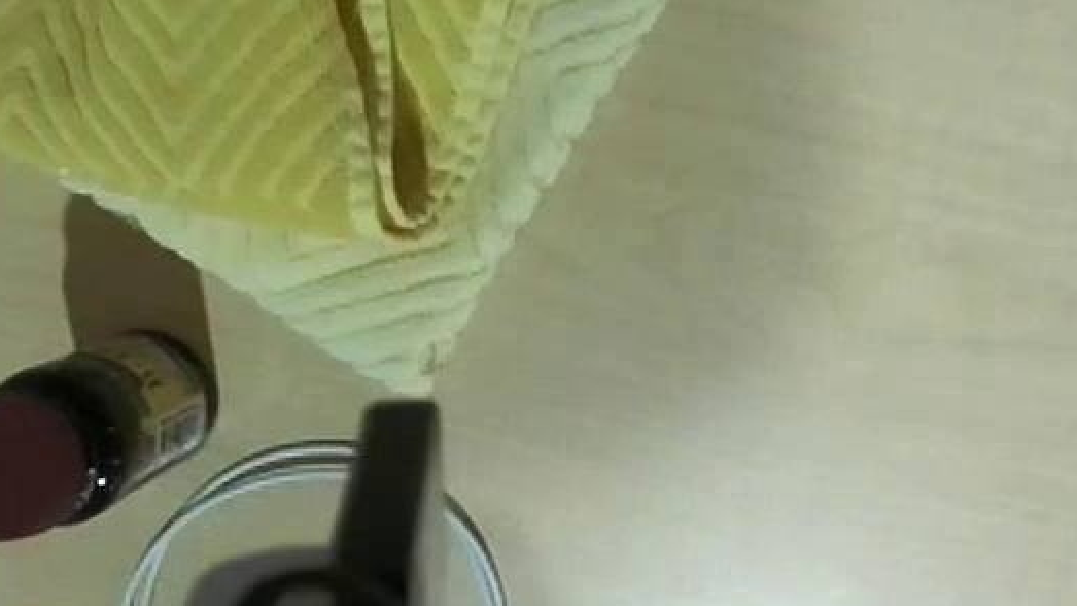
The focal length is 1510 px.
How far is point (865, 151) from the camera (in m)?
0.443
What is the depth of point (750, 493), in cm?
46.7
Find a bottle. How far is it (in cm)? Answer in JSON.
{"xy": [95, 421], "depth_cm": 41.9}
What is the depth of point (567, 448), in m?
0.475
